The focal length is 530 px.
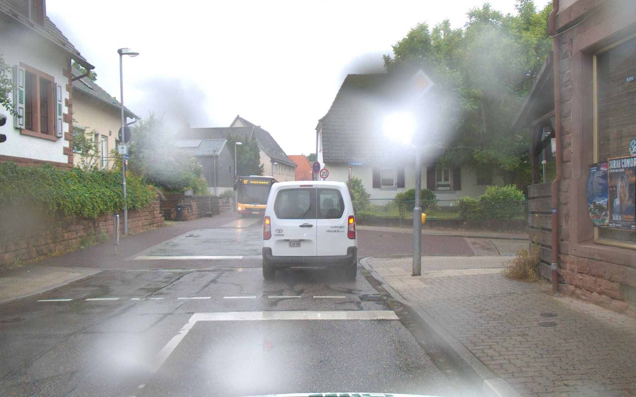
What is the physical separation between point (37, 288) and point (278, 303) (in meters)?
4.26

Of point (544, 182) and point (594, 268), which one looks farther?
point (544, 182)

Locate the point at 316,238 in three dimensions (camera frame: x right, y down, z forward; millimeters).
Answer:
(-114, 741, 9562)

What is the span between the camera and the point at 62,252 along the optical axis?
13863 mm

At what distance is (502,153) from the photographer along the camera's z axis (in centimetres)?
2796

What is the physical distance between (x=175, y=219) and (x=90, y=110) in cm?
730

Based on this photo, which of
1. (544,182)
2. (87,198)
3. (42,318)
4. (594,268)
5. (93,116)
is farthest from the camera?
(93,116)

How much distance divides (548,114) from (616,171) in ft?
6.85

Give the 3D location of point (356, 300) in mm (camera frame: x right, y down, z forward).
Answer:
(600, 1794, 9541)

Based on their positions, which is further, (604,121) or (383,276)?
(383,276)

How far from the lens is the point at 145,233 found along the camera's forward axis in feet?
64.5

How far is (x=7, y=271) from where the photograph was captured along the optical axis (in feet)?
36.7

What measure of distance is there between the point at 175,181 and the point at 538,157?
1172 inches

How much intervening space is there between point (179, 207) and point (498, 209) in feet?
56.8

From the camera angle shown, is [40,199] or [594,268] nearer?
[594,268]

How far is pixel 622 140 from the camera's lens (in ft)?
21.6

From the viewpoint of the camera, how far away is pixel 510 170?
103 ft

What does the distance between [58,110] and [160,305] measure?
13412 mm

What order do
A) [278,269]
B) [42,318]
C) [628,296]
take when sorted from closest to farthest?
1. [628,296]
2. [278,269]
3. [42,318]

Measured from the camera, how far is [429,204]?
2944cm

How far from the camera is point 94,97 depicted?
1091 inches

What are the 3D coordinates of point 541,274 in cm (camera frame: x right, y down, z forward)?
(366, 126, 897)

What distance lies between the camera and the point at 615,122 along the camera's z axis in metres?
6.81
